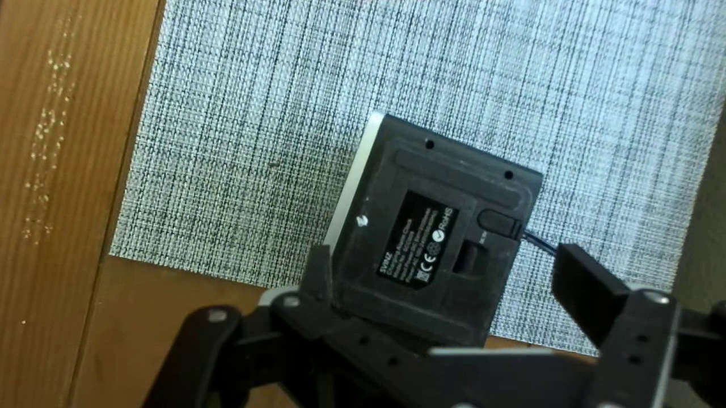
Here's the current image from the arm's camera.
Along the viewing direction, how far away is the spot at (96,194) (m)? 0.23 m
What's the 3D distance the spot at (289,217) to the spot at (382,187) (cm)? 8 cm
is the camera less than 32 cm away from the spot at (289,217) yes
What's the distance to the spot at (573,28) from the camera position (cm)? 24 cm
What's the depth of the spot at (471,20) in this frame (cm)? 24 cm
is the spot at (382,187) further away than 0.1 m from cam yes
